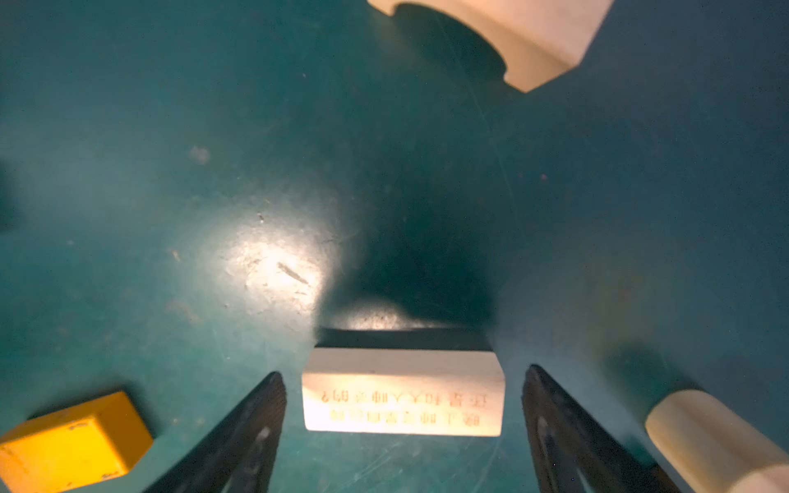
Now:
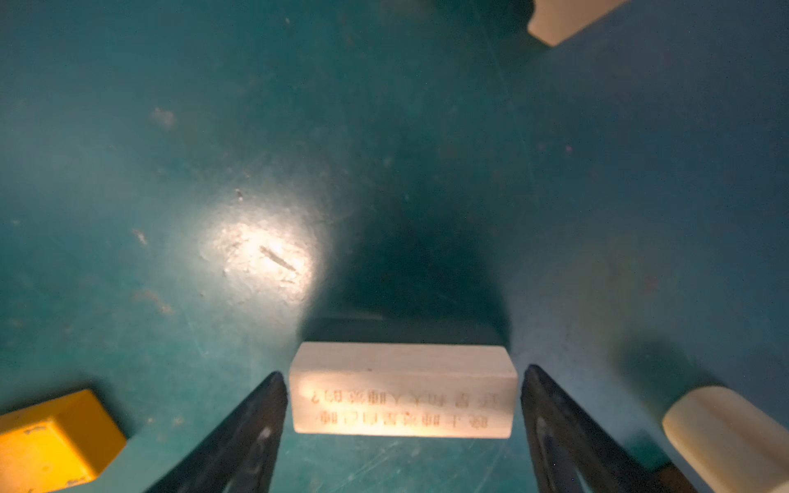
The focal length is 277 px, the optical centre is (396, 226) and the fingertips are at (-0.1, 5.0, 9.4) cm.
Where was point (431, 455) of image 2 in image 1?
[431, 456]
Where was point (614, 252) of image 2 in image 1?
[591, 267]
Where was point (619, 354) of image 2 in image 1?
[601, 359]
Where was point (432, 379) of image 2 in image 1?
[429, 380]
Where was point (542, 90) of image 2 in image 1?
[519, 127]
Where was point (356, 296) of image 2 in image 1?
[361, 306]
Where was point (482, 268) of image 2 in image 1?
[472, 281]
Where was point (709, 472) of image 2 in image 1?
[689, 472]
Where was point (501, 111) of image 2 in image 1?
[484, 145]
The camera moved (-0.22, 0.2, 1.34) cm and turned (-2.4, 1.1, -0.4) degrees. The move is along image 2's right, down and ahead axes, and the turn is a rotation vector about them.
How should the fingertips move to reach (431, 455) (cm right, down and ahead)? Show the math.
Same point in image 1: (431, 456)
Lens distortion: small, but non-square pixels can throw off triangulation
Depth ≈ 11.7 cm
Right of the camera ≈ 1.5 cm
Down from the camera ≈ 9.1 cm
From the fingertips = (right, down, depth) - fingertips = (1.5, 9.1, 11.7) - (-0.1, 5.0, 9.4) = (1.6, 4.1, 2.3) cm
If I closed now, would that point be between the fingertips? no
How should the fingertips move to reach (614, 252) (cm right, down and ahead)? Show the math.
Same point in image 1: (591, 267)
Lens distortion: small
With the camera's turn undone = (591, 267) rotated by (2.4, -1.1, 0.4) degrees = (582, 256)
Shift in x = 582 - 614 = -32 px
Pixels from centre = 582 - 396 = 186 px
Depth = (focal length · move right - pixels from centre · move ahead) / shift = (277 · (-0.22) - 186 · 1.34) / (-32) = (-60.94 - 249.24) / (-32) = -310.18 / (-32) = 9.7 cm
Right of the camera = (x - centre x) · depth / focal length = (614 - 396) · 9.7 / 277 = 7.6 cm
Down from the camera = (y - centre y) · depth / focal length = (252 - 226) · 9.7 / 277 = 0.9 cm
From the fingertips = (right, down, depth) - fingertips = (7.6, 0.9, 9.7) - (-0.1, 5.0, 9.4) = (7.7, -4.1, 0.3) cm
If I closed now, would that point be between the fingertips? no
